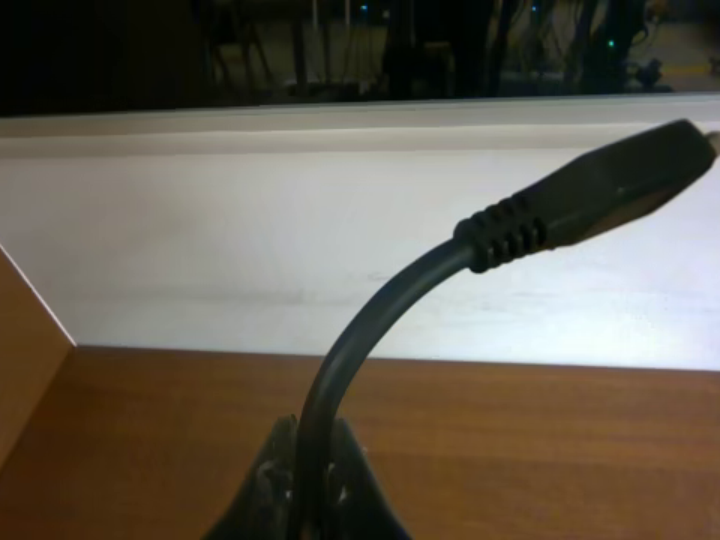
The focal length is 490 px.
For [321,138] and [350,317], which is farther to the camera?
[350,317]

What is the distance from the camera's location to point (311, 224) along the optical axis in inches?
23.19

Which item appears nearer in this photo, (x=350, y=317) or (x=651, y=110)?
(x=651, y=110)

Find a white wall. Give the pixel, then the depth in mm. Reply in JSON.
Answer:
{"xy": [288, 225], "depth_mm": 593}

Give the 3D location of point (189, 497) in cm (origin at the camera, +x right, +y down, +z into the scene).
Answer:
(-22.1, 29.4, 61.0)

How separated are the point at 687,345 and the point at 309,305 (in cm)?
52.5

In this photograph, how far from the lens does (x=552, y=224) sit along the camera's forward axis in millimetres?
93

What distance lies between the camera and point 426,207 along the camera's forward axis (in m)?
0.565

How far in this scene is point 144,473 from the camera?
0.634 metres

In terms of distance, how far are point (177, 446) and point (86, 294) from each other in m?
0.267

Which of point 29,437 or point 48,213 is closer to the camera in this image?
point 48,213

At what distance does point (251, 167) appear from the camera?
539 millimetres

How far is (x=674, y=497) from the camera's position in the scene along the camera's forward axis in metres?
0.608

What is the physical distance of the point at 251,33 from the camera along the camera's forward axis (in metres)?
0.560

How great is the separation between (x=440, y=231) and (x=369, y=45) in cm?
23.8

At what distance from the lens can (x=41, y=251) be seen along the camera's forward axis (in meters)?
0.647

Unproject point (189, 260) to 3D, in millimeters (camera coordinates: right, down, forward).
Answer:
(-231, -13, 643)

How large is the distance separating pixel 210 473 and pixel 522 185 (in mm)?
529
